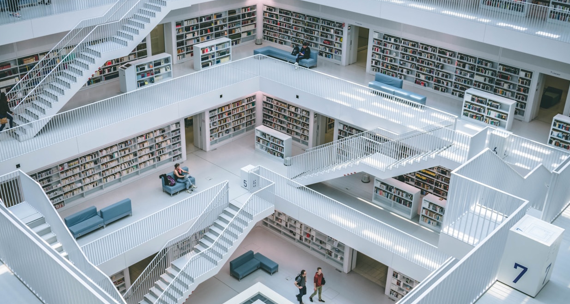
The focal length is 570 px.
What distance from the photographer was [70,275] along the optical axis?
695cm

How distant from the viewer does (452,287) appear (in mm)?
7289

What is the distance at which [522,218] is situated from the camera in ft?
28.3

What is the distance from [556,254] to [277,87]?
488 inches

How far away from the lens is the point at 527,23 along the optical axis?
16.6 metres

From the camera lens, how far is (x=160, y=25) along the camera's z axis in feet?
68.8

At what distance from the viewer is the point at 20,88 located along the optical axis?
652 inches

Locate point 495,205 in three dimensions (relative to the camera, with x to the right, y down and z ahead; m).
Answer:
(3.42, 0.87, 9.44)

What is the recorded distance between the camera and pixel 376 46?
20.7 m

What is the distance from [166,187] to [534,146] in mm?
10411

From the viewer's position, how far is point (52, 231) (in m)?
12.0

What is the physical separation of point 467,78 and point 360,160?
5.36 meters

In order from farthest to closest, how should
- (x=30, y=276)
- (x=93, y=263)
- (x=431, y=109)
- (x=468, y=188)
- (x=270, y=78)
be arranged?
(x=270, y=78) → (x=431, y=109) → (x=93, y=263) → (x=468, y=188) → (x=30, y=276)

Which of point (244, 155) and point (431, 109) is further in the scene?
point (244, 155)

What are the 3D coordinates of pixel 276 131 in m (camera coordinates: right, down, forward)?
(-0.31, -0.72, 19.96)

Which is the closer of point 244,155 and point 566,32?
point 566,32

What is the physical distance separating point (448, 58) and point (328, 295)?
8640mm

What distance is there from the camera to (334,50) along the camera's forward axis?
21.9 m

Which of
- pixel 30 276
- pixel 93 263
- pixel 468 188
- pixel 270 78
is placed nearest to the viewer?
pixel 30 276

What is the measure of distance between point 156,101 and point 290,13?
7.80 metres

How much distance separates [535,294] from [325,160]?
967cm

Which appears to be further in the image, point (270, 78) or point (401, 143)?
point (270, 78)

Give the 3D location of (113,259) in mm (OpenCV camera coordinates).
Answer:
(-4319, 2701, 14275)
